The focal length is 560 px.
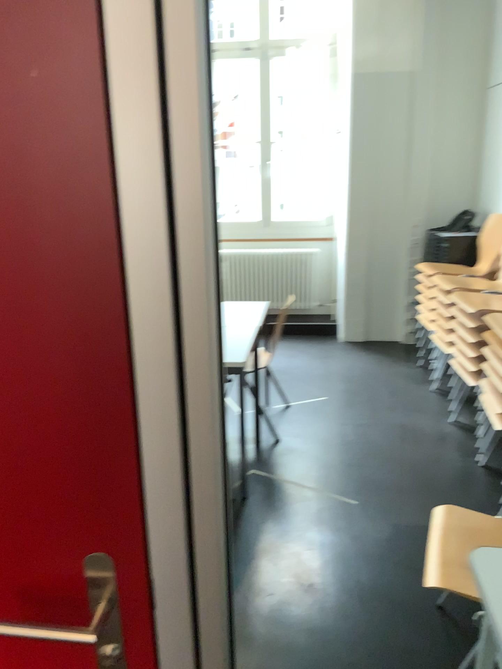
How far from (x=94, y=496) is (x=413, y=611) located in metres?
1.79

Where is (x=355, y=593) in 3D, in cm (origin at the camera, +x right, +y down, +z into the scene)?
(41, 103, 216)

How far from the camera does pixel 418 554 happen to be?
2350mm

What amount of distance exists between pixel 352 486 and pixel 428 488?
0.36 meters

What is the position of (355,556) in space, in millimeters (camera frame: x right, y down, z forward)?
(446, 970, 2355)

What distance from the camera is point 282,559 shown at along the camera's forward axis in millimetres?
2348

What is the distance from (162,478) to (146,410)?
0.09 m

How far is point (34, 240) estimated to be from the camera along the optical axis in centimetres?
60

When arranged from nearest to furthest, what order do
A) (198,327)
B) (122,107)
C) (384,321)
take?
(122,107) < (198,327) < (384,321)

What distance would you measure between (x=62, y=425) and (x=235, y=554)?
1881mm

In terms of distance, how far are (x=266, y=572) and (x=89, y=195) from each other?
2058 millimetres

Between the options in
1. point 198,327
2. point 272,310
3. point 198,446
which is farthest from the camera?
point 272,310

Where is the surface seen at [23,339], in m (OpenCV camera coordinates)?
(-0.26, 0.01, 0.64)

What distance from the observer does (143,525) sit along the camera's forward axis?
2.30ft

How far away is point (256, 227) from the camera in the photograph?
1.61 metres

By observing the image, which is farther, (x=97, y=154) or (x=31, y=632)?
(x=31, y=632)

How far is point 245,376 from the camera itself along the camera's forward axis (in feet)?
4.98

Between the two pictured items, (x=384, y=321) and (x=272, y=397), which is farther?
(x=384, y=321)

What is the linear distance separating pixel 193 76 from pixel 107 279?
8.9 inches

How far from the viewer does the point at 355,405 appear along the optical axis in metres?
2.31

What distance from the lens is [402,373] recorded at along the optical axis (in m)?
2.29

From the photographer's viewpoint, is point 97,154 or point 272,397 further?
point 272,397

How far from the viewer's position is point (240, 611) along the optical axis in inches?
82.7
